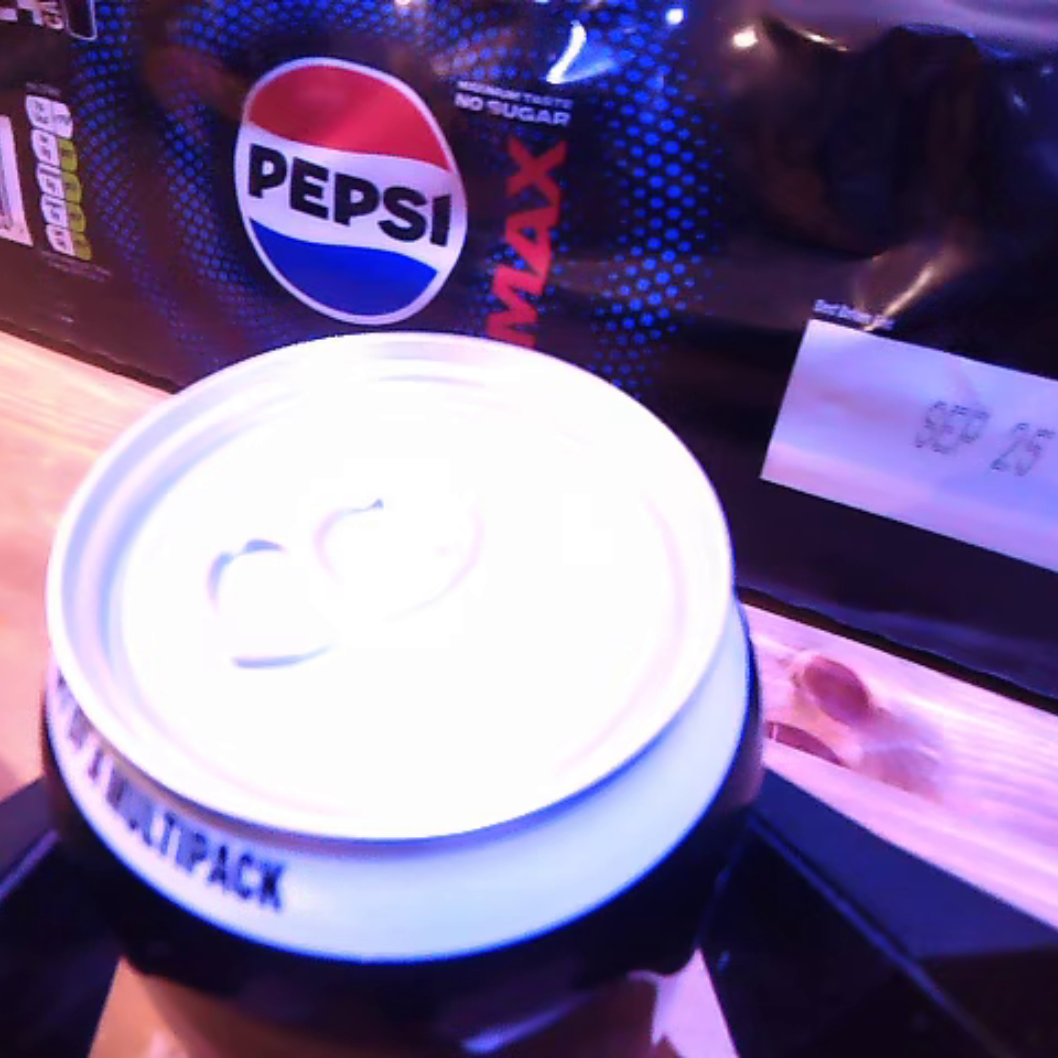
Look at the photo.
the top can at 391,585 camera distance = 7.9 cm
breadth of the top can at 391,585 = 5.3 cm
